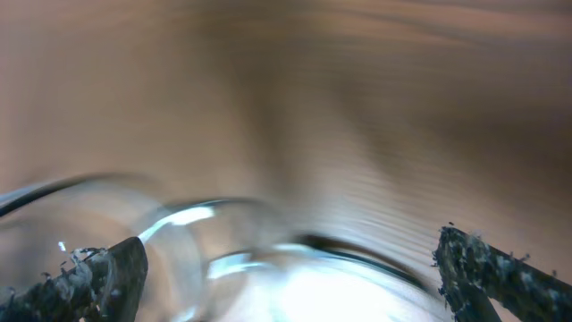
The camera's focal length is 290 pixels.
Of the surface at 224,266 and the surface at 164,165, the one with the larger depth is the surface at 164,165.
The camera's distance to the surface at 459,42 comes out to 186 mm.
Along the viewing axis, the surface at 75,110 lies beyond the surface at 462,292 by 331 mm.
